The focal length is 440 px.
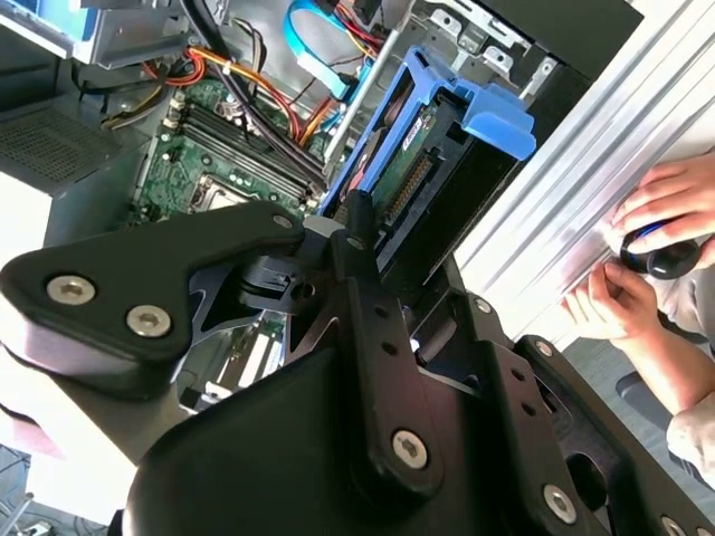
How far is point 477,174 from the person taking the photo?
0.405 feet

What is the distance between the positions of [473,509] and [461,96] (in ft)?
0.35

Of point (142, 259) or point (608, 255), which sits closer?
point (142, 259)

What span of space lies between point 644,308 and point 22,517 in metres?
3.19

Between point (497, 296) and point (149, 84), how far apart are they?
42.1 centimetres

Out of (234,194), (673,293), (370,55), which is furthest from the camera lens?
(673,293)

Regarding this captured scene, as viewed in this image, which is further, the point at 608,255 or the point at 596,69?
the point at 608,255

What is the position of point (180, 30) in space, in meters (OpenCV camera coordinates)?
(-0.143, -0.190, 0.354)

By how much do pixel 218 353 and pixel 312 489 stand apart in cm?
44.2

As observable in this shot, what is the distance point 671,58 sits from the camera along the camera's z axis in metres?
0.37

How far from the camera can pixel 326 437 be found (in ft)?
0.23

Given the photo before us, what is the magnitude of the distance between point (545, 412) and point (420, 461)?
0.119 feet

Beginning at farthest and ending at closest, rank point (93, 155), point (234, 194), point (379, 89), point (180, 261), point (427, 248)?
point (234, 194) > point (93, 155) > point (379, 89) > point (427, 248) > point (180, 261)

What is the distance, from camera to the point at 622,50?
374mm

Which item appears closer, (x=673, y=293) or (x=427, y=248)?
(x=427, y=248)

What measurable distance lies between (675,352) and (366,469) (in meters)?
0.61

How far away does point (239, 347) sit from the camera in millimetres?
499

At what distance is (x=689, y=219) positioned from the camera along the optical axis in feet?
1.26

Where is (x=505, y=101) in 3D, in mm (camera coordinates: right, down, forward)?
(40, -44, 119)

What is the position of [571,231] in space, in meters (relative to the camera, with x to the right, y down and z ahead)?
(0.226, -0.036, 0.463)

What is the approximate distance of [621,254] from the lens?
1.491ft

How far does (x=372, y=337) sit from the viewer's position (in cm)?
8.4

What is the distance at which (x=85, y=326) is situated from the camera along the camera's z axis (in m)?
0.06
